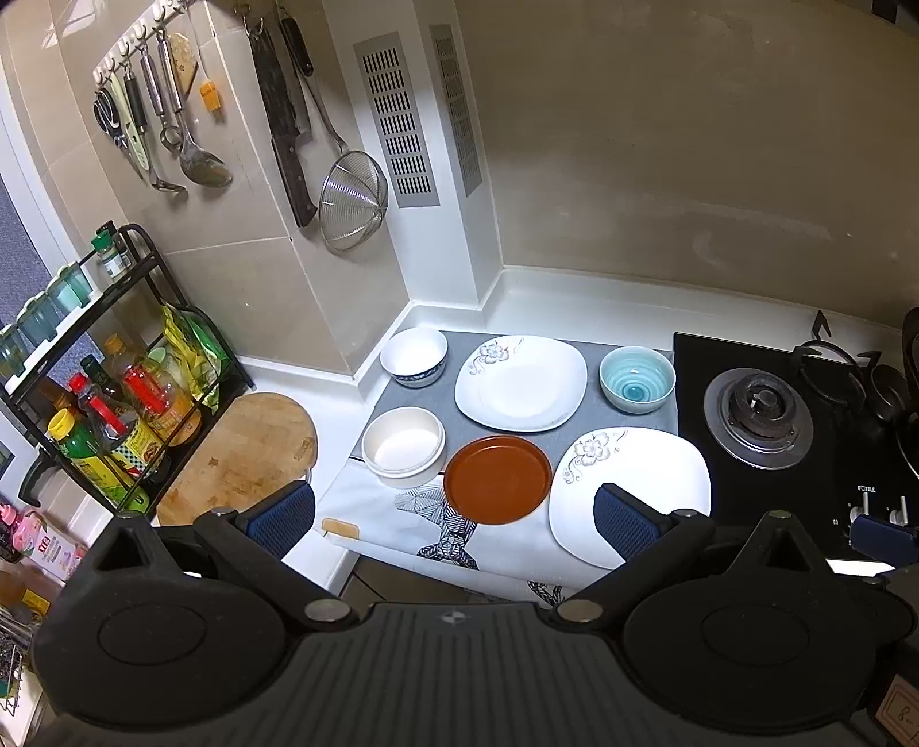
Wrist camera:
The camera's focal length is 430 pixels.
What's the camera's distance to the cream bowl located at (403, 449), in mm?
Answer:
628mm
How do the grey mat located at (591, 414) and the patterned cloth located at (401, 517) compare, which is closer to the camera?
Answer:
the patterned cloth
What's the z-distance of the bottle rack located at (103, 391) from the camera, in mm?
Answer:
556mm
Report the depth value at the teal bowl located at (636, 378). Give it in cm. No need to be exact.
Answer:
64cm
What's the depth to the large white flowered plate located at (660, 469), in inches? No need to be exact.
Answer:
21in
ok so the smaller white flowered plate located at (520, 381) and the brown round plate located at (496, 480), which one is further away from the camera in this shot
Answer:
the smaller white flowered plate
